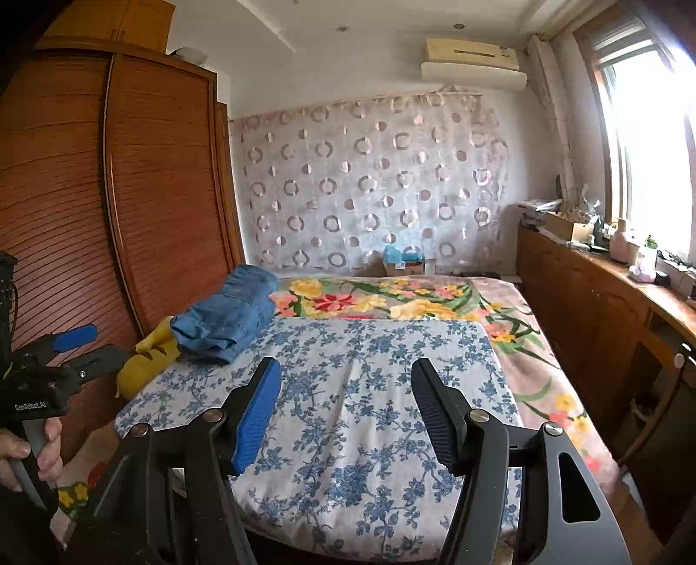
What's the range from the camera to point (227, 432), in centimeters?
7.6 cm.
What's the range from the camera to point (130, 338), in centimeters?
73.4 cm.
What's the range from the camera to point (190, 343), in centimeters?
44.6 cm.
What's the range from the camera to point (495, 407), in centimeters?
27.3 cm.
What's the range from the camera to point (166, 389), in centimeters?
37.8 cm.
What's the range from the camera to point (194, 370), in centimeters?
44.0 cm.
